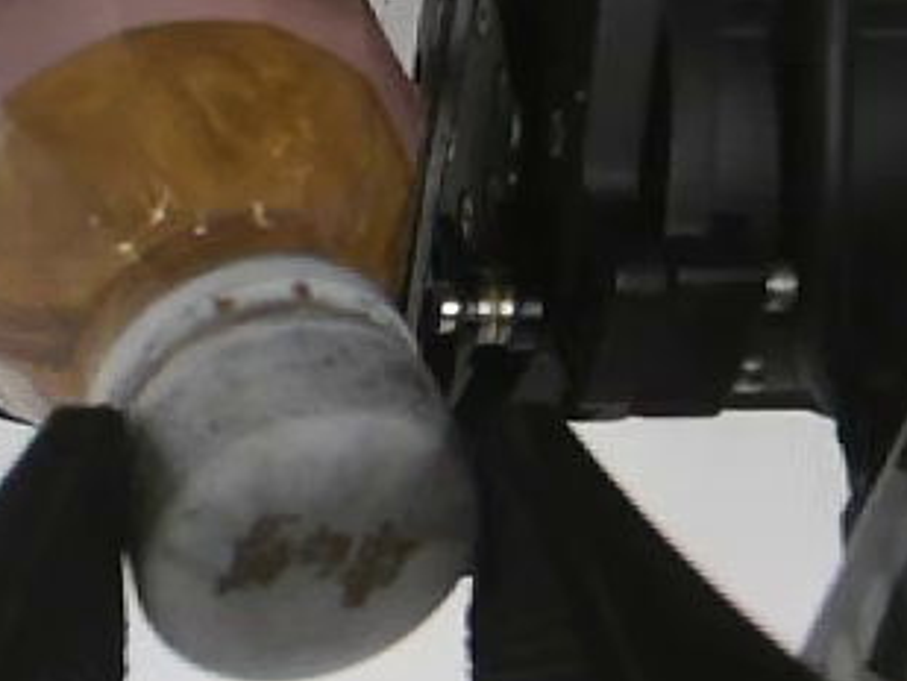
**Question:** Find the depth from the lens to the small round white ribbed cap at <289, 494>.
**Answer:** Roughly 10.7 cm

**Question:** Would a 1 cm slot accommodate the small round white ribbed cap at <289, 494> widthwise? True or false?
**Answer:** False

